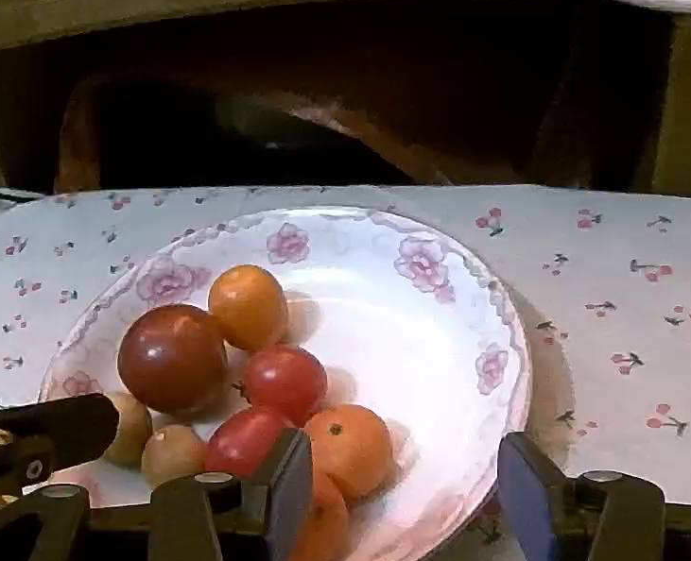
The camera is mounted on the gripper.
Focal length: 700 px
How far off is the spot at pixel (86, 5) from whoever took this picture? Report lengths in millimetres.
314

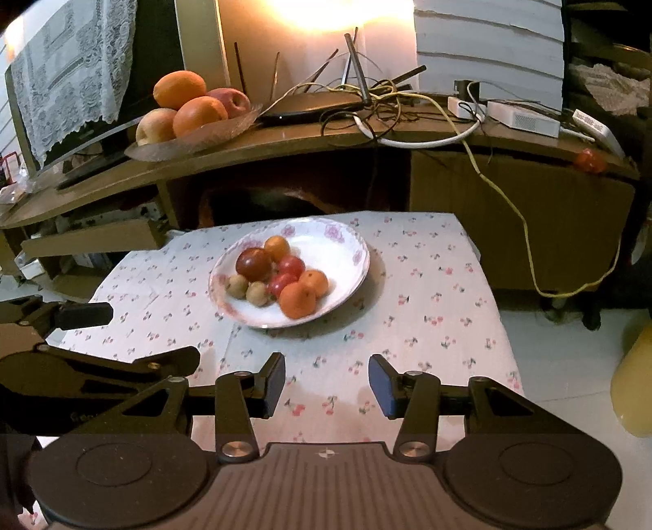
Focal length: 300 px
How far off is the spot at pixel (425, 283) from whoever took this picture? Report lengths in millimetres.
325

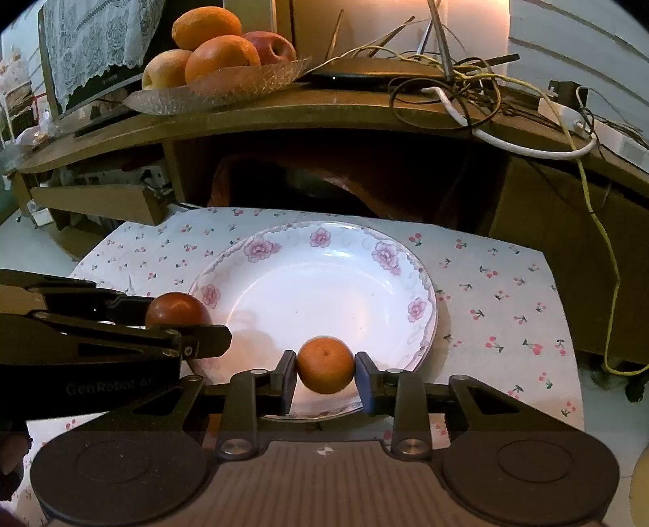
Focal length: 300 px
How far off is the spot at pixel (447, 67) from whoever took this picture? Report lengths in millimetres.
310

